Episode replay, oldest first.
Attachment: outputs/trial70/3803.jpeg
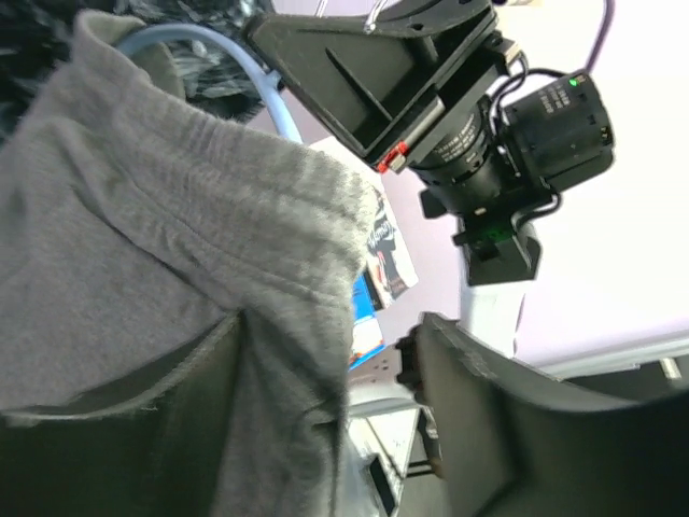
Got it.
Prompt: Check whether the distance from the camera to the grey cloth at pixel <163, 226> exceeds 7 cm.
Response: yes

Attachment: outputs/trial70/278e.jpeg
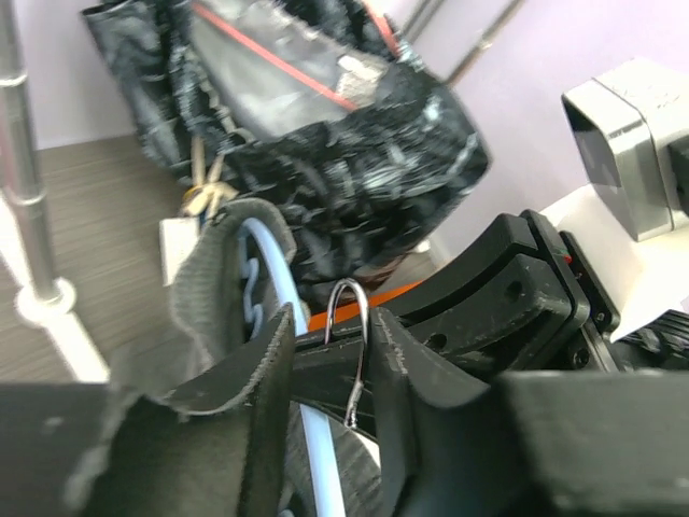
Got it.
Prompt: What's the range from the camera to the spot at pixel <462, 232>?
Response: roughly 89.1 cm

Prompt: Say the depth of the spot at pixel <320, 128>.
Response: roughly 42.4 cm

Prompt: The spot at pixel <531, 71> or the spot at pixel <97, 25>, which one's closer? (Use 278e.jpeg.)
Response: the spot at pixel <97, 25>

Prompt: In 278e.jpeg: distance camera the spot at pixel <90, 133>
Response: roughly 63.3 cm

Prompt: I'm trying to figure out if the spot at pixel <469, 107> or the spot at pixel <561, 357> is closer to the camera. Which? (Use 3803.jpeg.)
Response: the spot at pixel <469, 107>

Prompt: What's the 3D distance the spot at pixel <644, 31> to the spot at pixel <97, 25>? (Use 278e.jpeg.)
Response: roughly 66.3 cm

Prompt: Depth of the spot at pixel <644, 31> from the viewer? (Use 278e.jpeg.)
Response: roughly 56.3 cm

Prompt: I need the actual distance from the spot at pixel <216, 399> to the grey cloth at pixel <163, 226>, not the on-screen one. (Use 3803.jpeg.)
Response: roughly 6.0 cm

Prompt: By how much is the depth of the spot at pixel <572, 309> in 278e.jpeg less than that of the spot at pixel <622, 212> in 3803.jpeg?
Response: 56.6 cm

